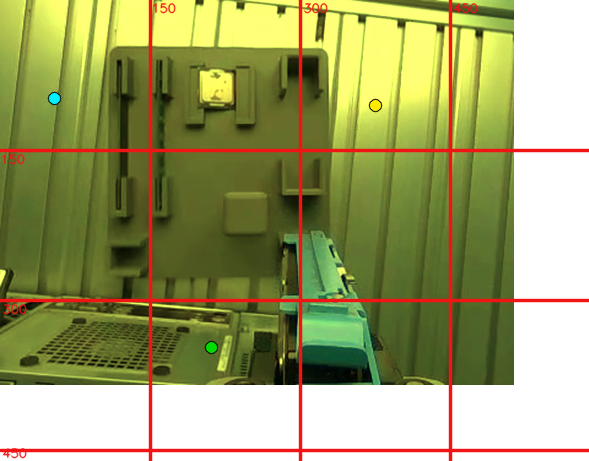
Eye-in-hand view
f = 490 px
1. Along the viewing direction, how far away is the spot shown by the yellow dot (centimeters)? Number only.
46.7
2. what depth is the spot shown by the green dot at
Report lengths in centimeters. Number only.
36.4
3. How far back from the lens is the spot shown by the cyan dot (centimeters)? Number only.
47.1
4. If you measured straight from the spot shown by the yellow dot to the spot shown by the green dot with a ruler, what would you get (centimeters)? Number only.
27.0
